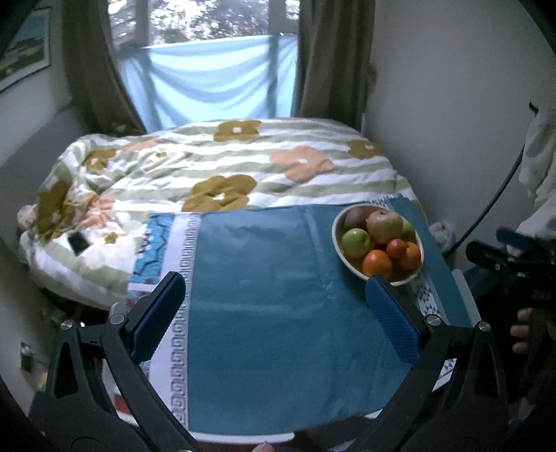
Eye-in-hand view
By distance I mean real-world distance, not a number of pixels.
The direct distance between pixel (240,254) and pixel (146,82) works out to 1563 mm.
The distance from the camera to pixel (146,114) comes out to 1312 mm.
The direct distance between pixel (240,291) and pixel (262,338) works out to 88 mm.
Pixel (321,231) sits 429 mm from the camera.
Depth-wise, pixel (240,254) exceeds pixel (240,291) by 53 mm.
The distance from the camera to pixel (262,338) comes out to 276 mm.
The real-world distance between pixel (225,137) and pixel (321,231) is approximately 899 mm.
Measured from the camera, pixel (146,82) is 1141 mm away.
